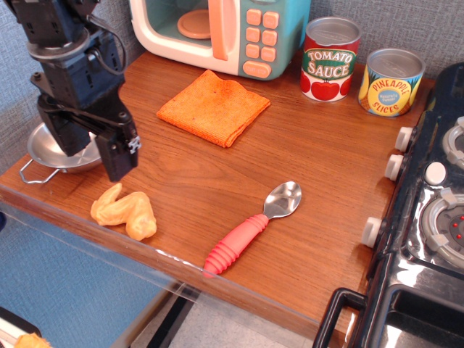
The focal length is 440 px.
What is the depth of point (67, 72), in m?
0.287
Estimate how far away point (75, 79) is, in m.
0.294
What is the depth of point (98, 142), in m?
0.314
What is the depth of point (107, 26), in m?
0.305
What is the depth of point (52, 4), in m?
0.259
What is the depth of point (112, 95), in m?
0.316
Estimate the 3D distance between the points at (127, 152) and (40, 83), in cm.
8.2
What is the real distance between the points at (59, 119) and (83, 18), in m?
0.100
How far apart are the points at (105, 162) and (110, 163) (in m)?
0.006
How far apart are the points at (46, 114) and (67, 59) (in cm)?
7.2
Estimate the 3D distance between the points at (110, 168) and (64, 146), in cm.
5.8
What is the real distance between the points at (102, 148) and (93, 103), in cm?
3.3
